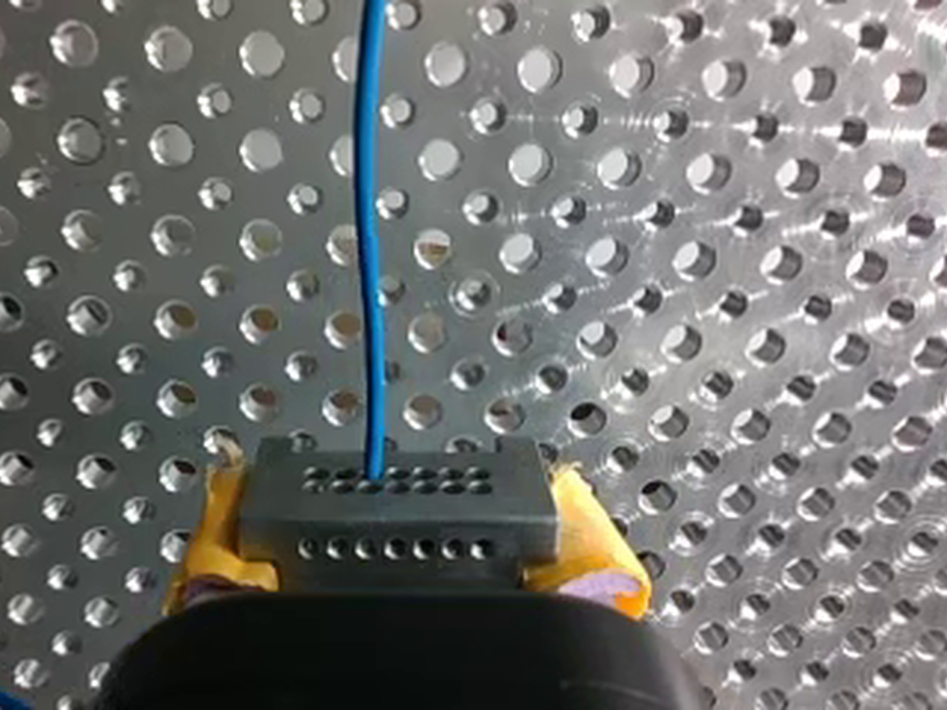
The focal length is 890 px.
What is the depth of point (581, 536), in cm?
12.5
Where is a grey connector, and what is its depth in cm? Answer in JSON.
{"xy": [403, 495], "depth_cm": 12.4}
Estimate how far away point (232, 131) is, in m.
0.198
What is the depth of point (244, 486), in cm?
13.5
